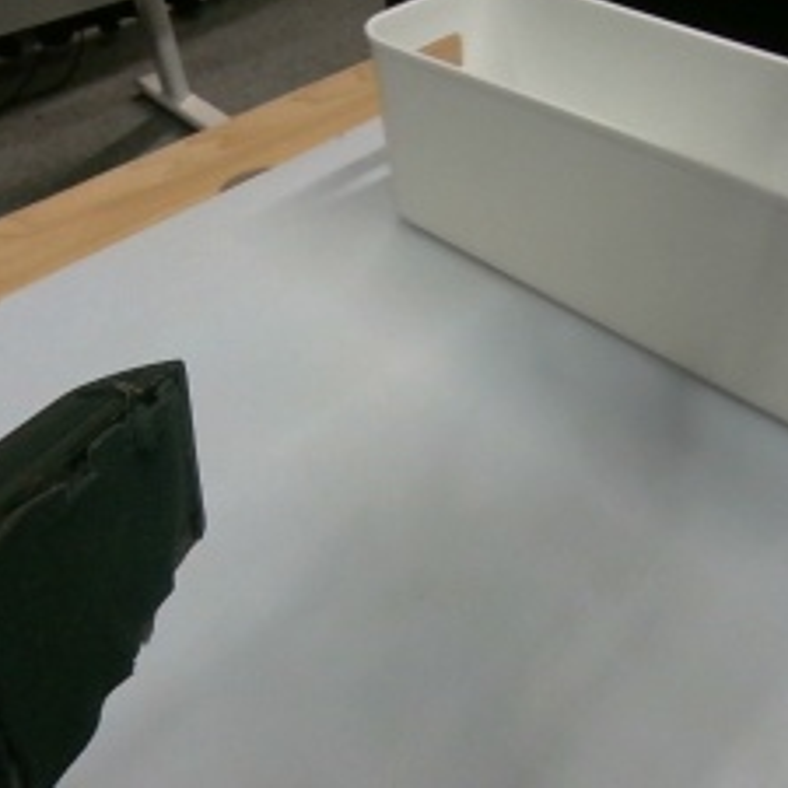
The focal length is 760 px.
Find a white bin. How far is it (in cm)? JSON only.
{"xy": [663, 211], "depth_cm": 26.5}
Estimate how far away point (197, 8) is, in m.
2.135
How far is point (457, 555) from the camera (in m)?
0.252
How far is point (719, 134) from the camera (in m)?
0.332
